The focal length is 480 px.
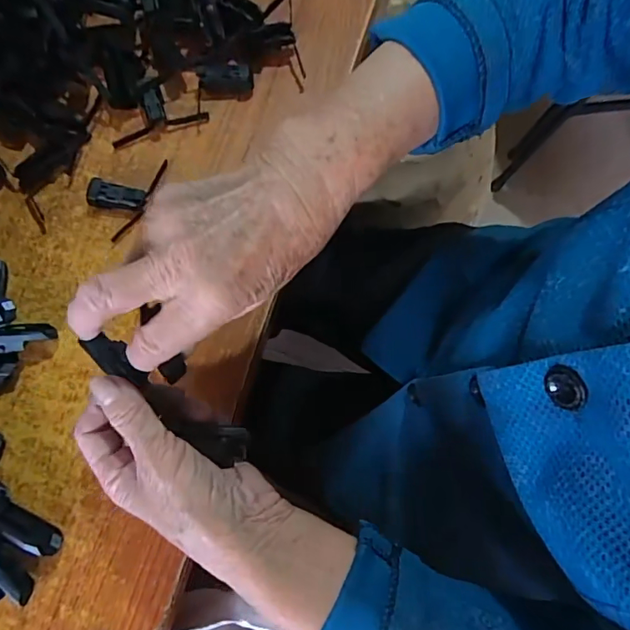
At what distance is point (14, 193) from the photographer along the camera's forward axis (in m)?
0.39

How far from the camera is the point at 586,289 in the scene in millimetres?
257

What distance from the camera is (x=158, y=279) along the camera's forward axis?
227 mm

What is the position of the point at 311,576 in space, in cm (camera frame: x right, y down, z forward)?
(-0.2, 13.4, 23.6)

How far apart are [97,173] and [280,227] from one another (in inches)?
9.56

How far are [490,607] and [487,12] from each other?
0.32m

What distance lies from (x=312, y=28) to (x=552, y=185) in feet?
2.65

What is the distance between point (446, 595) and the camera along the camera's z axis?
255mm

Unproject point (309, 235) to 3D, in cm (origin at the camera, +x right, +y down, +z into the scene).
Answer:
(-0.3, -4.1, 25.0)

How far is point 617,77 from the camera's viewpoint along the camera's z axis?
294 millimetres

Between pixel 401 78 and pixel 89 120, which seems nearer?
pixel 401 78

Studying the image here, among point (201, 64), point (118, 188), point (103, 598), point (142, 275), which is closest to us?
point (142, 275)

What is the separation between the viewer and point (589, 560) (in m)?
0.20

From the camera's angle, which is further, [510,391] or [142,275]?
[510,391]

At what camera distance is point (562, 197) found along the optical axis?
1.09 m

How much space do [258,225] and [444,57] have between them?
136 millimetres

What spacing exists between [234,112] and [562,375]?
340 millimetres

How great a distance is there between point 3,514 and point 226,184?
0.26 meters

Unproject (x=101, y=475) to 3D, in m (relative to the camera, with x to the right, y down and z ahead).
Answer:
(-0.122, 0.091, 0.259)

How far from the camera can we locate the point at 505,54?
0.28 m

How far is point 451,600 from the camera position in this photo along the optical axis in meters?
0.25

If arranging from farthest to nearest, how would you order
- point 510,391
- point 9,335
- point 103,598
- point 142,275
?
point 9,335 → point 103,598 → point 510,391 → point 142,275
